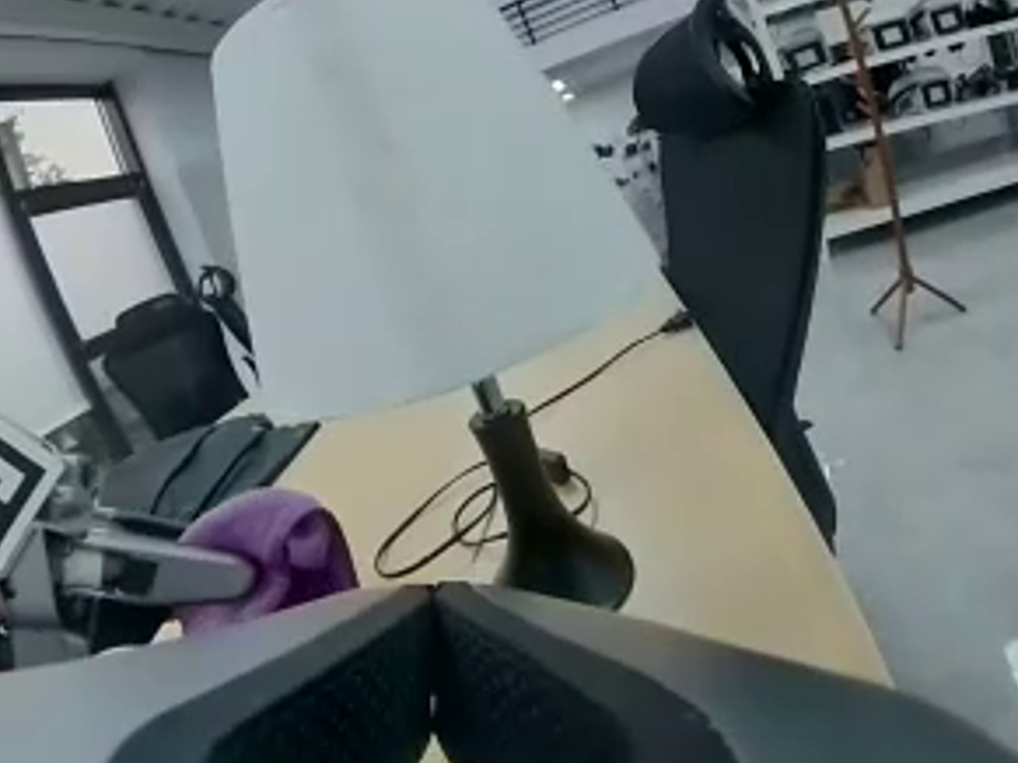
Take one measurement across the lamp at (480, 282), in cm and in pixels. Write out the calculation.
Real span: about 16.7 cm
Endpoints: (255, 318), (652, 255)
Span in pixels = sqrt((652 - 255)^2 + (318 - 255)^2) = 402 px
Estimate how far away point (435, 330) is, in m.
0.178
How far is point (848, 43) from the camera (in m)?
2.286
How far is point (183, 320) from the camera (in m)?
2.070
